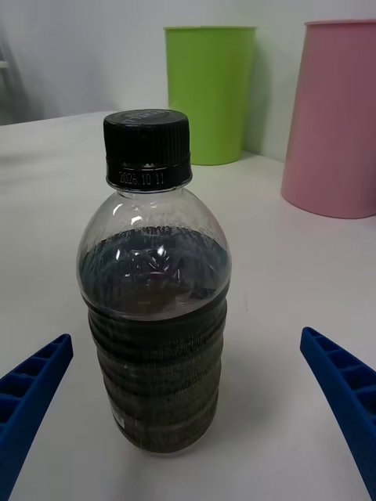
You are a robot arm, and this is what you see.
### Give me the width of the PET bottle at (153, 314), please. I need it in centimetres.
6

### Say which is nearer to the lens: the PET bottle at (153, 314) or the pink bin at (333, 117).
PET bottle

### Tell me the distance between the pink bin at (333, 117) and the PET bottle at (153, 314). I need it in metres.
0.36

